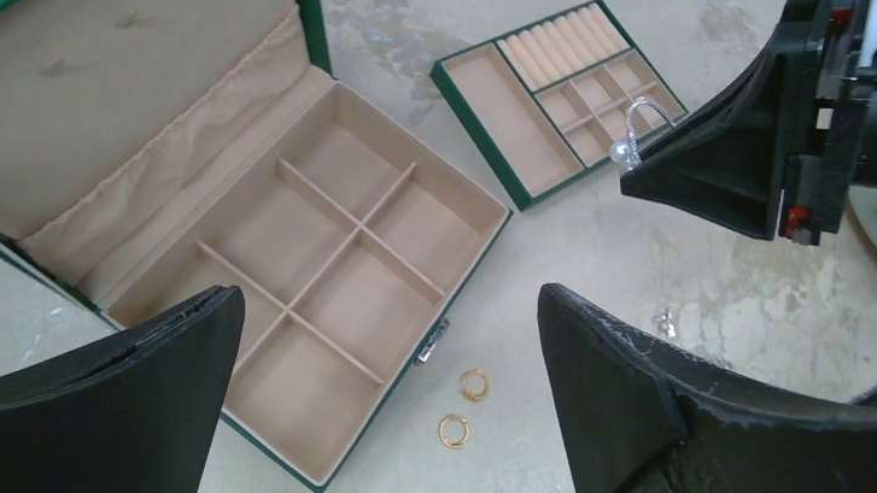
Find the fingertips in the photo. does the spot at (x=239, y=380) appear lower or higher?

lower

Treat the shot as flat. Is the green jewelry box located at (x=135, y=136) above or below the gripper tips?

above

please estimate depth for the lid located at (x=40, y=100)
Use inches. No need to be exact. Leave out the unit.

9

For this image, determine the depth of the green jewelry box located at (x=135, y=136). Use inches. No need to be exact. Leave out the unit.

11

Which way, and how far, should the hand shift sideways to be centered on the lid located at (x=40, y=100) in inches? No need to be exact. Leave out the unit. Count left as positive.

+6

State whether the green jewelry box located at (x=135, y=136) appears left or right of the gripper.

left

